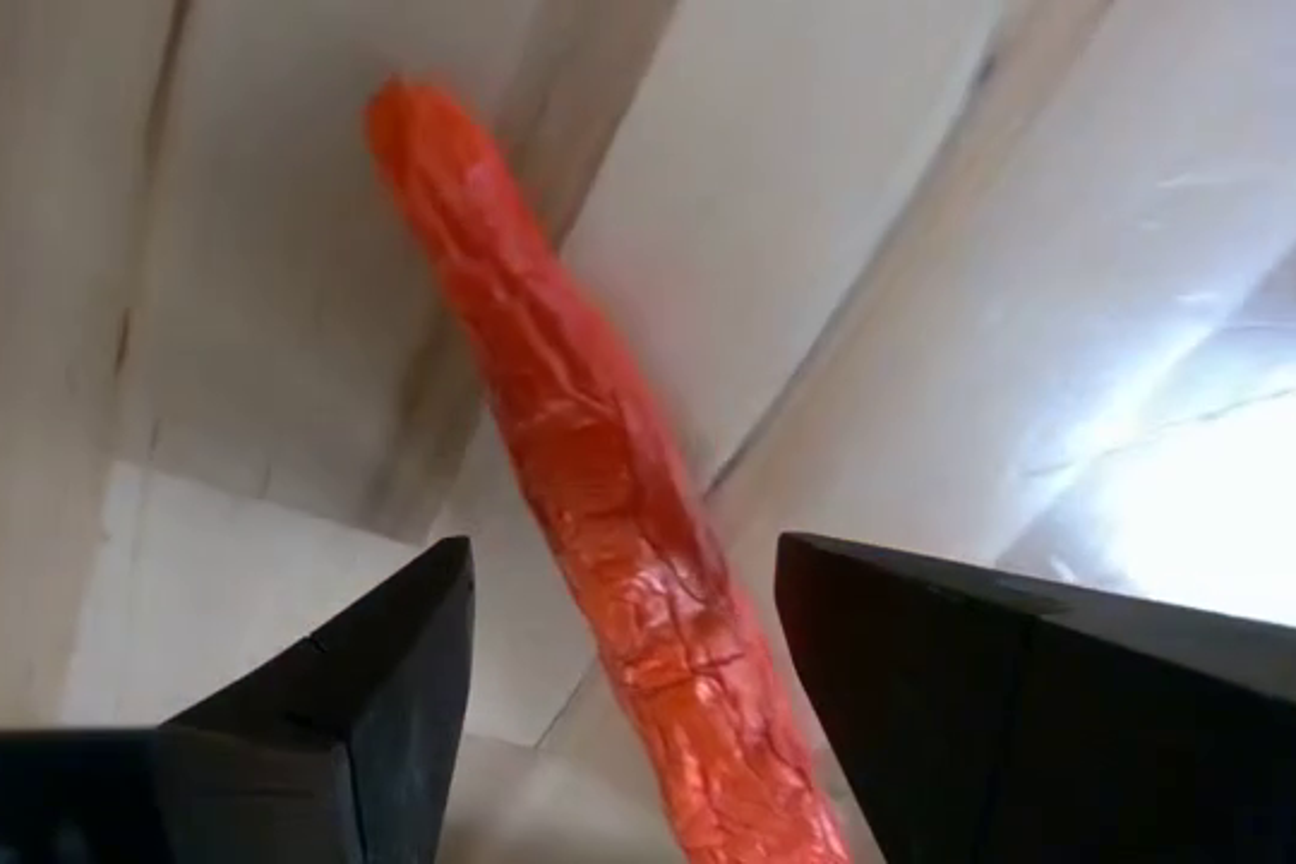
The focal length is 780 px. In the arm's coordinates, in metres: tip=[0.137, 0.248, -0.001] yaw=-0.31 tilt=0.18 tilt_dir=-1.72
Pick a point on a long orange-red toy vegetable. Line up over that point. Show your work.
Long orange-red toy vegetable: at (543, 409)
Spot straight below the gripper: (632, 566)
Offset right in the image ≈ -0.013 m
Offset up in the image ≈ 0.030 m
Image right, in the arm's axes = (cos(yaw), sin(yaw)) = (cos(-0.31), sin(-0.31)) = (0.952, -0.305)
Image up, in the arm's axes = (-sin(yaw), cos(yaw)) = (0.305, 0.952)
Move = offset right × image right + offset up × image up = -0.013 × (0.952, -0.305) + 0.030 × (0.305, 0.952) = (-0.003, 0.033) m
Target = tip + move = (0.137, 0.248) + (-0.003, 0.033) = (0.134, 0.281) m
Distance to move = √((-0.003)² + 0.033²) = 0.033 m
Already lined up (within 0.02 m)? 0.033 ≥ 0.02, so no
